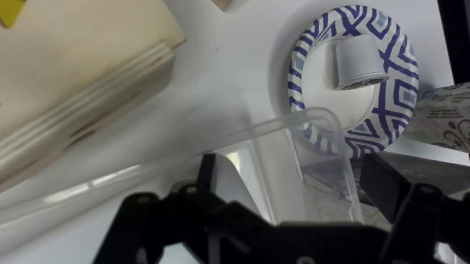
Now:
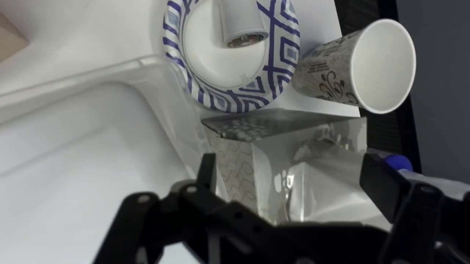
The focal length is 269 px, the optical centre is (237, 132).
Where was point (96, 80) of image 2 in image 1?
[216, 120]
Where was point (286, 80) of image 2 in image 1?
[403, 125]
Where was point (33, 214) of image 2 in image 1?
hidden
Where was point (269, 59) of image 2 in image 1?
[379, 101]
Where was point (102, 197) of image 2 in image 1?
hidden
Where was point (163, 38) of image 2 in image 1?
[289, 82]
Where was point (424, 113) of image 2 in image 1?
out of view
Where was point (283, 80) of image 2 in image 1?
[400, 125]
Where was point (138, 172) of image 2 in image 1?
hidden
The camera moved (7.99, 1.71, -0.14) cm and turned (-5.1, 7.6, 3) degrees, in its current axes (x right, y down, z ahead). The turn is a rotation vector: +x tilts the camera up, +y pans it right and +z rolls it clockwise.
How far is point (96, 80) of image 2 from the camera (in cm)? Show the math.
Match in image 1: (216, 120)
Lens distortion: small
With the camera's turn undone = (216, 120) rotated by (5.1, -7.6, -3) degrees = (178, 97)
Parallax in x = 178 - 96 = 82 px
Pixels from centre = 178 - 237 = -59 px
Depth = (focal length × move right - pixels from centre × move ahead) / parallax = (269 × 7.99 - (-59) × (-0.14)) / 82 = (2149.31 - 8.26) / 82 = 2141.05 / 82 = 26.1 cm
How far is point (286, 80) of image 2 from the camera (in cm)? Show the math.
Match in image 1: (403, 125)
Lens distortion: small
With the camera's turn undone = (403, 125) rotated by (5.1, -7.6, -3) degrees = (357, 95)
Parallax in x = 357 - 286 = 71 px
Pixels from centre = 357 - 237 = 120 px
Depth = (focal length × move right - pixels from centre × move ahead) / parallax = (269 × 7.99 - 120 × (-0.14)) / 71 = (2149.31 - (-16.8)) / 71 = 2166.11 / 71 = 30.5 cm
